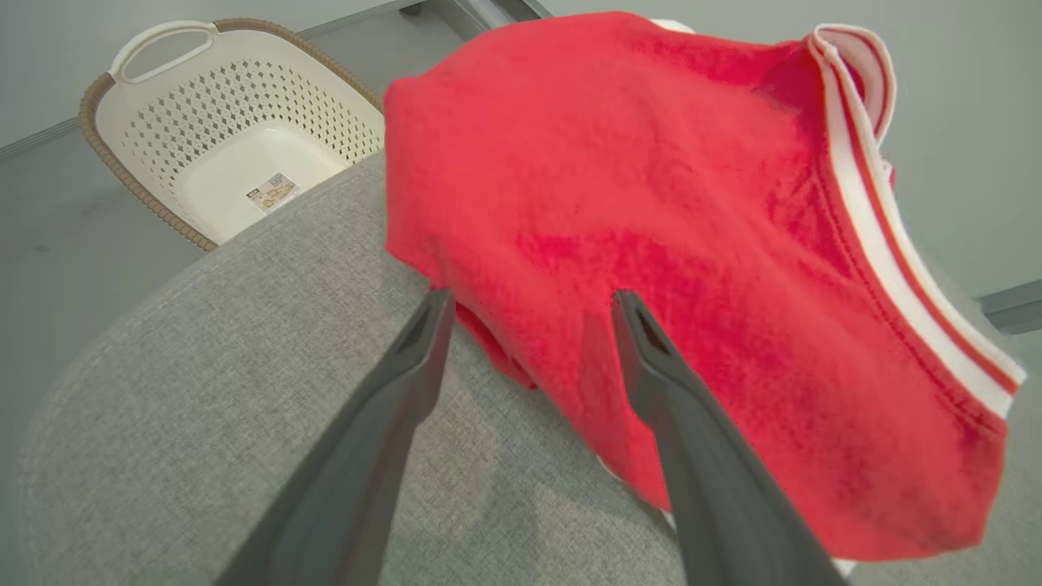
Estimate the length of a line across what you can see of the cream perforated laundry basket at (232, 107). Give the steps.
True size ≈ 25.0 cm
Edges: (117, 176), (324, 54)
Apparent size = √((324 − 117)² + (176 − 54)²) = 240 px
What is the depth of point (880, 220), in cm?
13.3
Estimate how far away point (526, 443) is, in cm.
15.8
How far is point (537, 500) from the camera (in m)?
0.151
